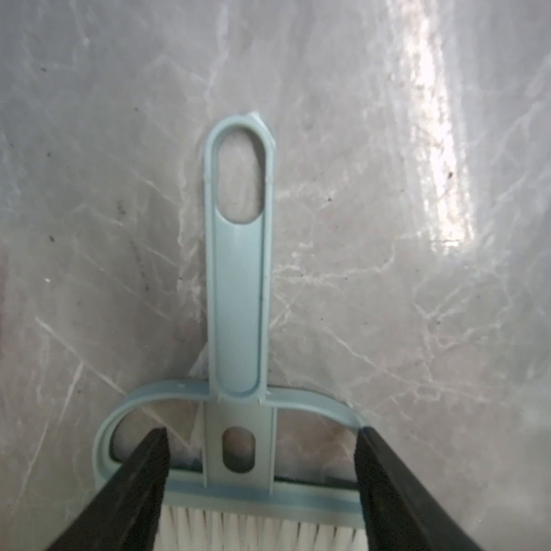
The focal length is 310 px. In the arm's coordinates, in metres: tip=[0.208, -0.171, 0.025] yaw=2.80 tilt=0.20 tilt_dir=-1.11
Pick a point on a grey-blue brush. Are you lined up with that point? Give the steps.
Grey-blue brush: pixel (238, 286)
Going straight down, the gripper lands at: (265, 416)
Offset right in the picture ≈ -0.009 m
Offset up in the picture ≈ 0.043 m
Picture right, in the arm's axes = (cos(yaw), sin(yaw)) = (cos(2.80), sin(2.80)) = (-0.942, 0.335)
Picture up, in the arm's axes = (-sin(yaw), cos(yaw)) = (-0.335, -0.942)
Move = offset right × picture right + offset up × picture up = -0.009 × (-0.942, 0.335) + 0.043 × (-0.335, -0.942) = (-0.006, -0.044) m
Target = tip + move = (0.208, -0.171) + (-0.006, -0.044) = (0.202, -0.215) m
Length of the move = √((-0.006)² + (-0.044)²) = 0.044 m
Lined up (within 0.02 m)? 0.044 ≥ 0.02, so no
